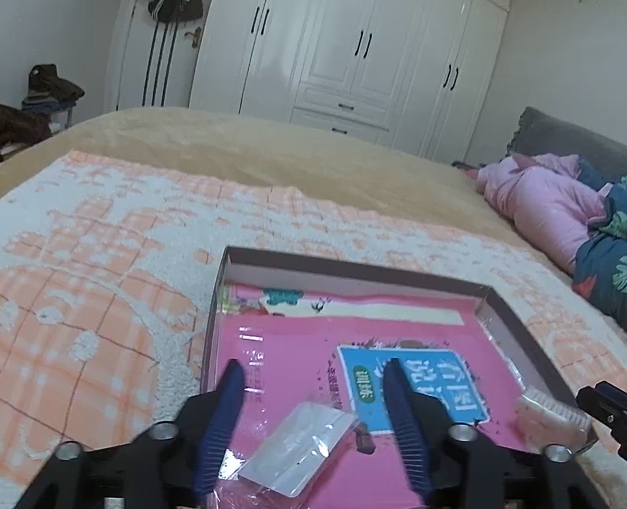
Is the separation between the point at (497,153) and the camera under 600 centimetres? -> yes
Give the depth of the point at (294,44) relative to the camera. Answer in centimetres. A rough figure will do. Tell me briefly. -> Roughly 218 centimetres from the viewpoint.
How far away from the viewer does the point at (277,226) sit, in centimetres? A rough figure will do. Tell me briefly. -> It's 43 centimetres away.
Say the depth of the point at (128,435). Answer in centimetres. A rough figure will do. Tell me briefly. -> Close to 15 centimetres.
